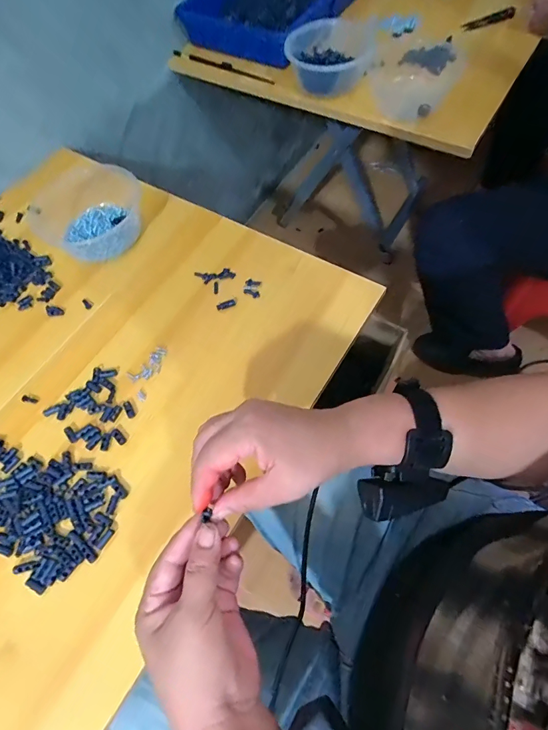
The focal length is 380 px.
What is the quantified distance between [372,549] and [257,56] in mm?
731

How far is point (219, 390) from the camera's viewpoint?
425 millimetres

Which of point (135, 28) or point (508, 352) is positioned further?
point (508, 352)

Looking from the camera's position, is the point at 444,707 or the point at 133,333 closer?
the point at 444,707

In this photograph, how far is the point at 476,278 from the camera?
2.367 feet

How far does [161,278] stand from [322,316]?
212 mm

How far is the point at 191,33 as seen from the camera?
0.63 m

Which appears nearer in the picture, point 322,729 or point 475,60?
point 322,729

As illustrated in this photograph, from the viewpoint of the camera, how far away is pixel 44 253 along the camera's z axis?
51.4 centimetres

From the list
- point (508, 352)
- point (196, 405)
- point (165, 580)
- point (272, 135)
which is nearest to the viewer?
point (165, 580)

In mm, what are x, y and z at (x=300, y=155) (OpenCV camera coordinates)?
(68, -540, 987)

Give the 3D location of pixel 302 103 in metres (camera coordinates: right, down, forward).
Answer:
(0.046, -0.418, 0.610)

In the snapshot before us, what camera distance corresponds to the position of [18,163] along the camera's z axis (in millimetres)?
562

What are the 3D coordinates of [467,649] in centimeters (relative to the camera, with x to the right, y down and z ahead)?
(11.2, 16.4, 22.1)

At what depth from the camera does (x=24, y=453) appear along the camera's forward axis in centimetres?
39.7

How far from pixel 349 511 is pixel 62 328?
0.39 m

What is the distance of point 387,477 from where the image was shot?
305mm

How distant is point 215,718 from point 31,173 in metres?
0.69

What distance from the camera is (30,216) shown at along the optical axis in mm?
543

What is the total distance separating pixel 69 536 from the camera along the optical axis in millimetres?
358

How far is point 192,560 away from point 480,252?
0.69 meters

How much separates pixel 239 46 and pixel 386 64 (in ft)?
0.77

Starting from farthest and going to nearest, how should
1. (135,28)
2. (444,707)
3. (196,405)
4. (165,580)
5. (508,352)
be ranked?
(508,352) > (135,28) > (196,405) > (165,580) > (444,707)
